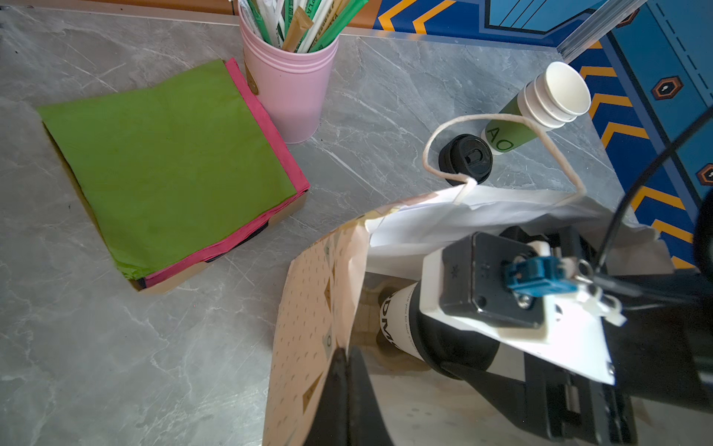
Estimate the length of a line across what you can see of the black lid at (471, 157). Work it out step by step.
Physical size ≈ 8.8 cm
Opposite edges: (442, 148), (491, 164)
Size in the image = √((491 - 442)² + (164 - 148)²) = 52 px
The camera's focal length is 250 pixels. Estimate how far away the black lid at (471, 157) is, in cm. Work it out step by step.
Distance from the camera = focal length × physical size / size in the image = 250 × 8.8 / 52 = 42.3 cm
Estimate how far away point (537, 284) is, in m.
0.094
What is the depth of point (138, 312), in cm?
29.0
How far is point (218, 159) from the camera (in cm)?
31.0
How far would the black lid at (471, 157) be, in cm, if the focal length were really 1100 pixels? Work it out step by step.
Distance from the camera = focal length × physical size / size in the image = 1100 × 8.8 / 52 = 186.2 cm
